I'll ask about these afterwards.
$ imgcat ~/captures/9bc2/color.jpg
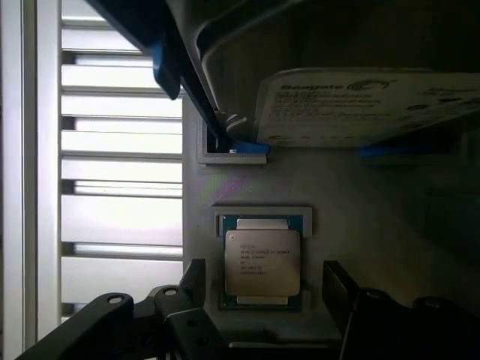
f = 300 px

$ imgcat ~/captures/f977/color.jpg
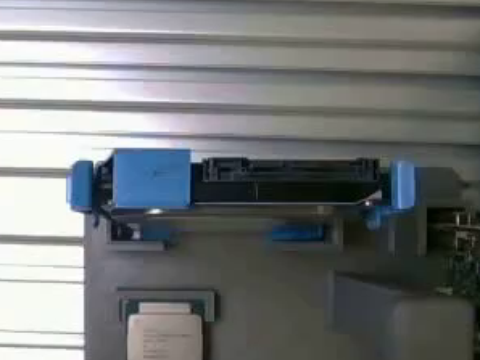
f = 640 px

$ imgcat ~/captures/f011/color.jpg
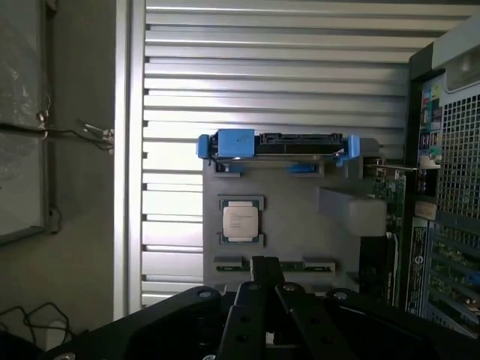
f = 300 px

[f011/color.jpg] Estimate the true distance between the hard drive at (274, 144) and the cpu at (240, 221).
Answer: 15.8 cm
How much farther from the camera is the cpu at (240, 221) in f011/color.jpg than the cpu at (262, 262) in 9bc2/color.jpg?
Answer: 19.1 cm
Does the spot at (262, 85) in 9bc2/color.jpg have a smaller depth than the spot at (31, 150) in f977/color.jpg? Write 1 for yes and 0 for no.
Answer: 1
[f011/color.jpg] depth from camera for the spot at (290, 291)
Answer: 10.7 cm
